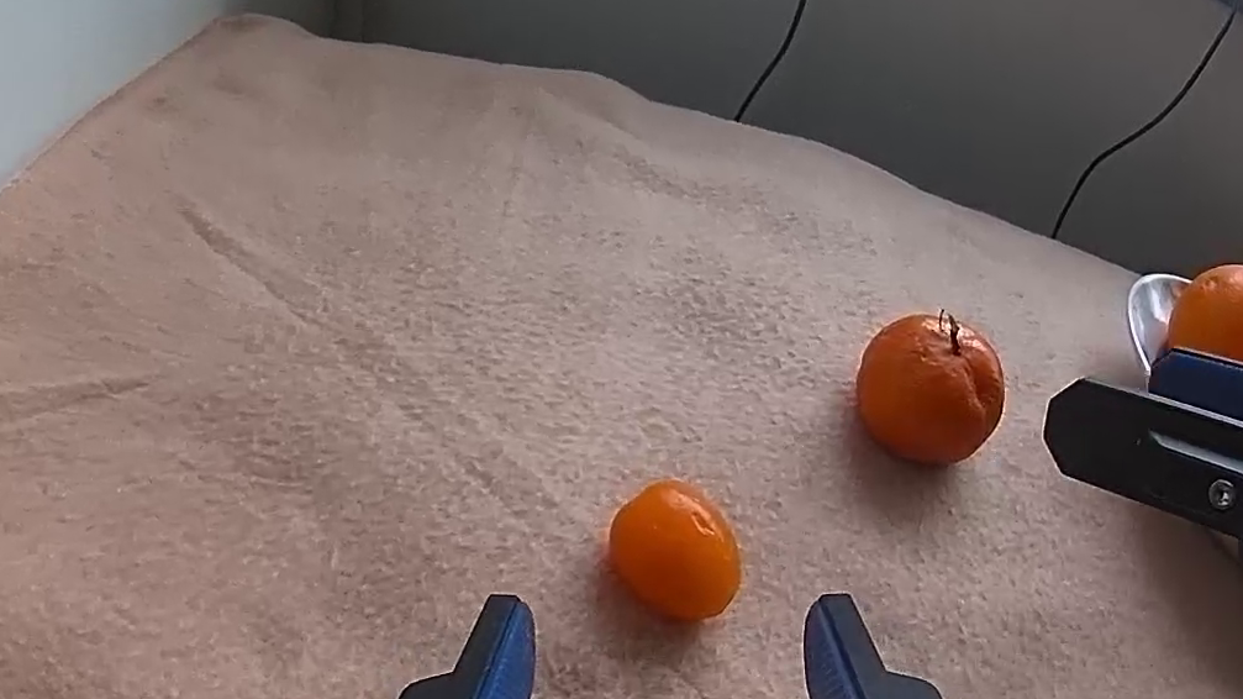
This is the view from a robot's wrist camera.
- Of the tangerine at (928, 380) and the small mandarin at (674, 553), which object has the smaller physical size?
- the small mandarin
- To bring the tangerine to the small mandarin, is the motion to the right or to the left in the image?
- left
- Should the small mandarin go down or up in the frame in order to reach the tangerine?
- up
